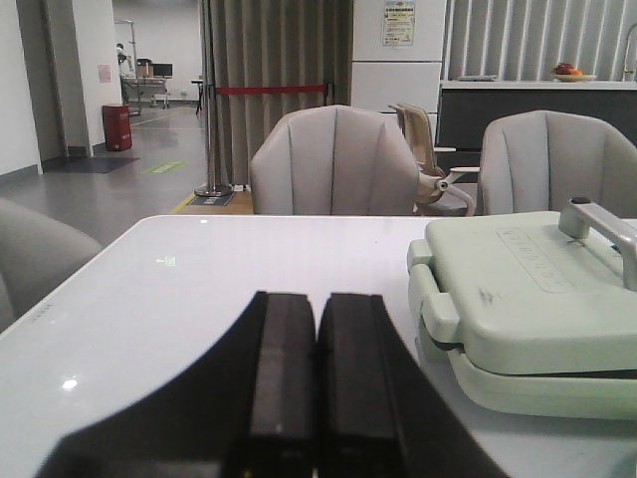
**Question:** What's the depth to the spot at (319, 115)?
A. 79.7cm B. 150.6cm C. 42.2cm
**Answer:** B

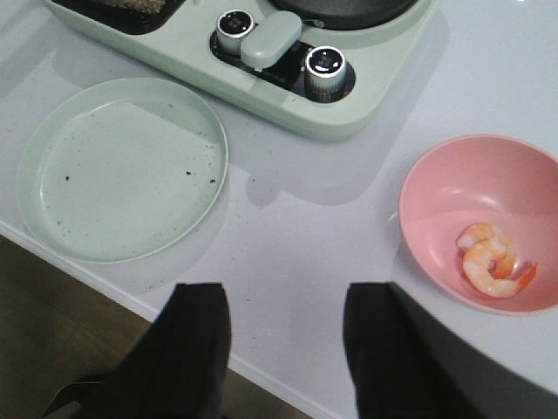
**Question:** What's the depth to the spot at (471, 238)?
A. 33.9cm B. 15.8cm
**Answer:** A

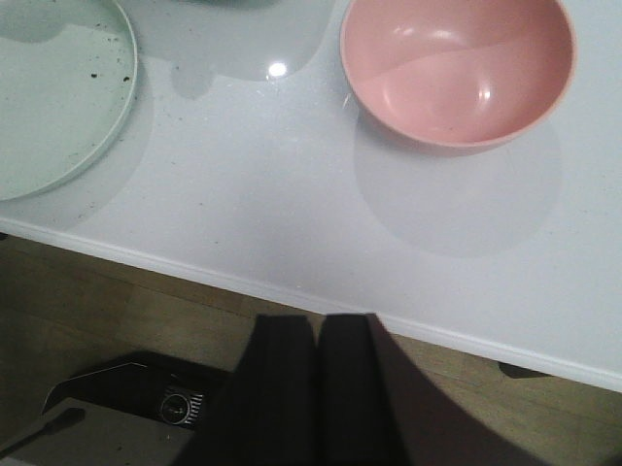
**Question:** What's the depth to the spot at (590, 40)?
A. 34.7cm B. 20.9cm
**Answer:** A

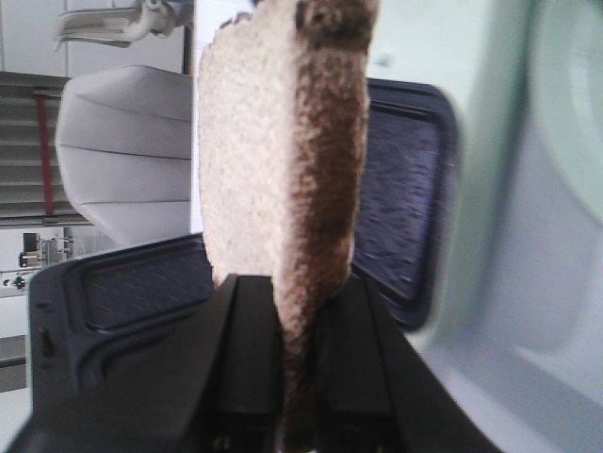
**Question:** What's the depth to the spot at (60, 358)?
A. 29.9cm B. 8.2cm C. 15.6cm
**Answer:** A

